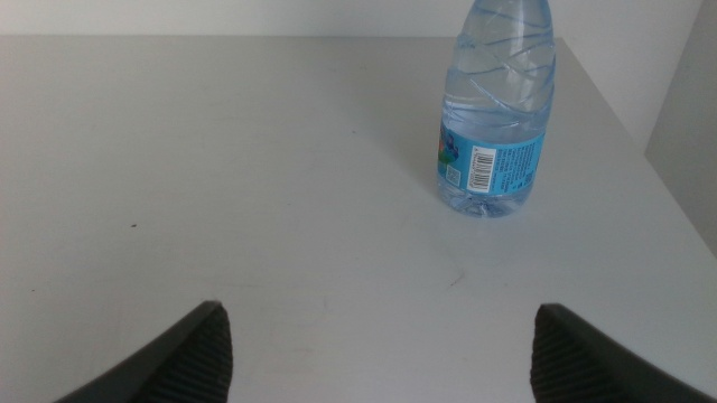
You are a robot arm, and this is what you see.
(1) how far is the bottle at [501, 72] off the gripper centerline, left or right (centimeters)? Use a full sentence.
Solution: With respect to the gripper tips, the lateral displacement of the bottle at [501, 72] is 7.3 centimeters right.
(2) What is the projected distance from the fingertips to the bottle at [501, 72] along the approach direction (centimeters)? Use a full sentence.
Solution: Along where the gripper points, the separation between its tips and the bottle at [501, 72] is 19.3 centimeters.
(3) Please tell me if, in the camera image, the end effector must shift up or down to be aimed at the bottle at [501, 72]. Use a full sentence.
Solution: To point straight at the bottle at [501, 72], the robot's hand shifts in its camera picture up.
